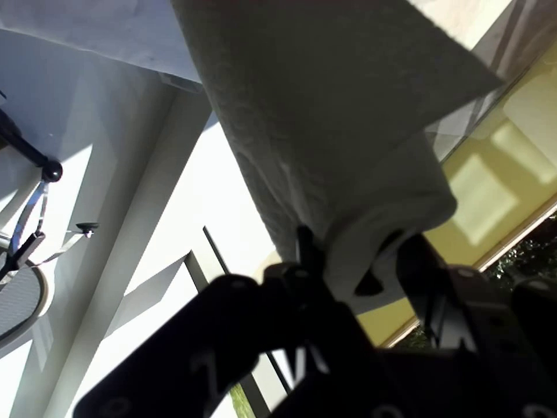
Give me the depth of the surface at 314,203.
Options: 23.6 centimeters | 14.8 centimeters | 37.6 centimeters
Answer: 14.8 centimeters
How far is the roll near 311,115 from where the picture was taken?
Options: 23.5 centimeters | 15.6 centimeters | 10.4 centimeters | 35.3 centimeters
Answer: 15.6 centimeters
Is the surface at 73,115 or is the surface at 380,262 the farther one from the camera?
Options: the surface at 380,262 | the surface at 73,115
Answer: the surface at 73,115
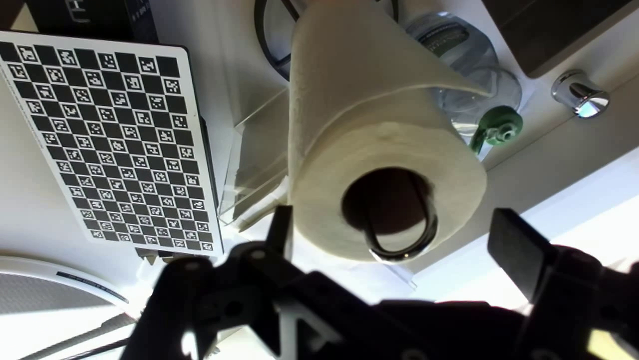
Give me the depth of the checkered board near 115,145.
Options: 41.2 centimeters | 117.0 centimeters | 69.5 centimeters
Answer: 41.2 centimeters
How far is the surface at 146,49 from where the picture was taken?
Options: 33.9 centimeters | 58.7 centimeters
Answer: 33.9 centimeters
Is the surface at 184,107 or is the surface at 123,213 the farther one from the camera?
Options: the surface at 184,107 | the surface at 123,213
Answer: the surface at 123,213
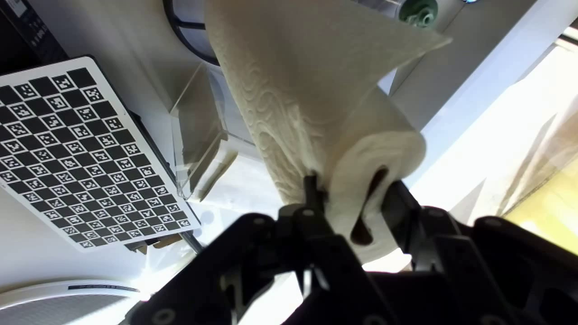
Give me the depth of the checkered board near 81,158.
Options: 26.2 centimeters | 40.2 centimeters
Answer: 40.2 centimeters
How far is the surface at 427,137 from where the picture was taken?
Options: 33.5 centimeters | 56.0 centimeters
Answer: 56.0 centimeters
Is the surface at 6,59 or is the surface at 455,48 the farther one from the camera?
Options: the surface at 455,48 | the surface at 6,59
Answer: the surface at 455,48
